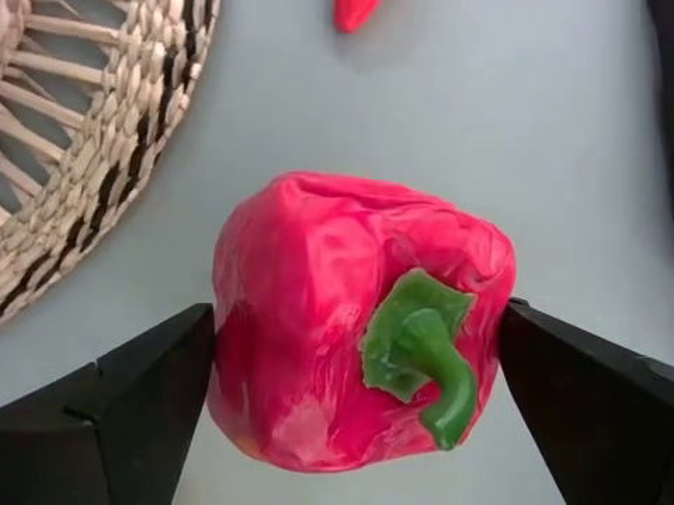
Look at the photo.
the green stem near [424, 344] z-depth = 8.8 centimeters
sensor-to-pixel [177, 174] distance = 17.9 centimeters
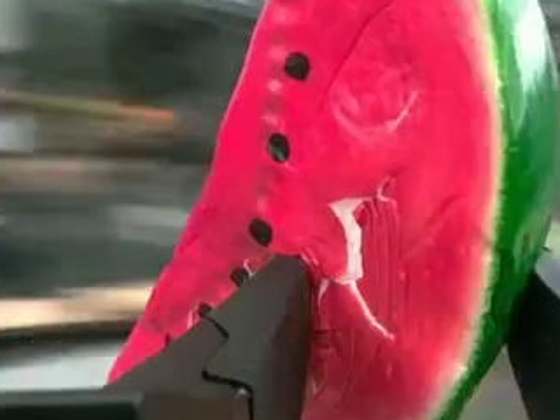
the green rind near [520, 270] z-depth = 8.0 centimeters
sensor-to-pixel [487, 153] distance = 7.6 centimeters
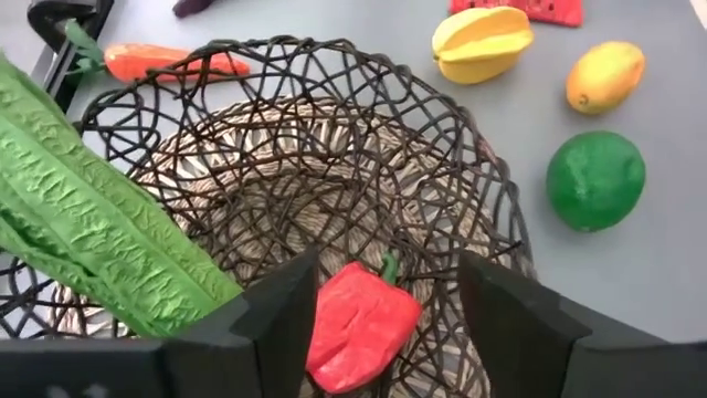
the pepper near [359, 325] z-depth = 22.0 centimeters
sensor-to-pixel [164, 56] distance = 37.7 centimeters
